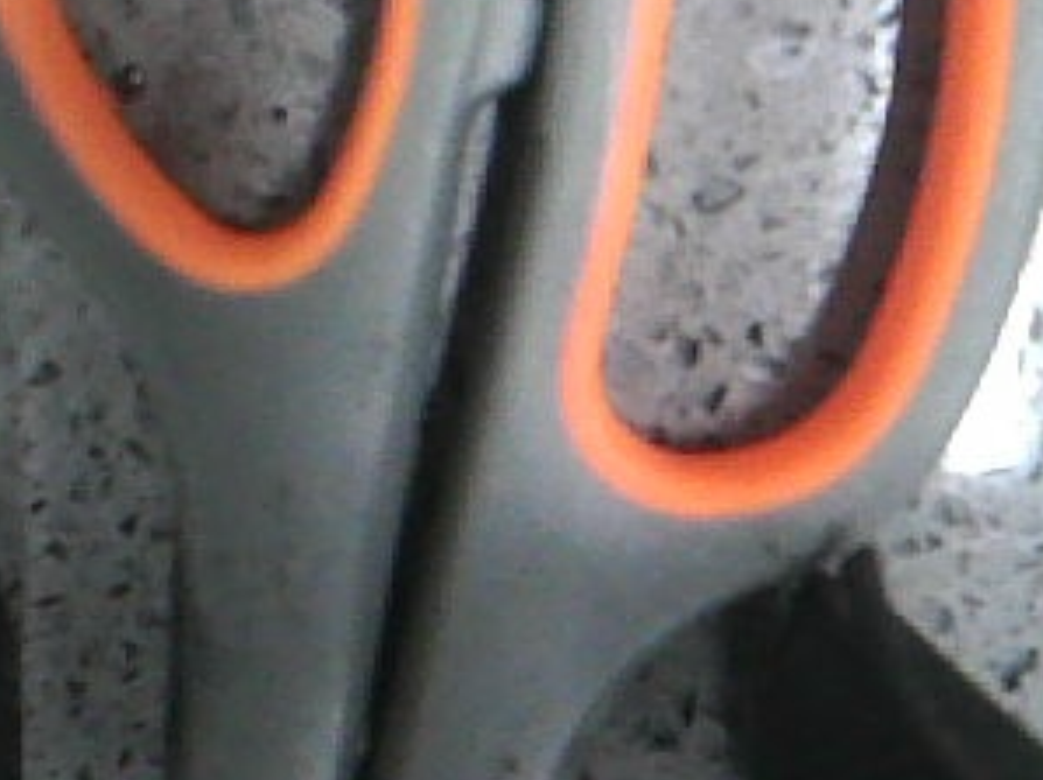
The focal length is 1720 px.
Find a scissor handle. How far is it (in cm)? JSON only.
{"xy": [579, 533], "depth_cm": 11.9}
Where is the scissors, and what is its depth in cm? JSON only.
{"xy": [414, 596], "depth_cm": 12.1}
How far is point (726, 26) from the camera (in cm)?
12.5
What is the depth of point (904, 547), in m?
0.128
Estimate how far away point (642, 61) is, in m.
0.117
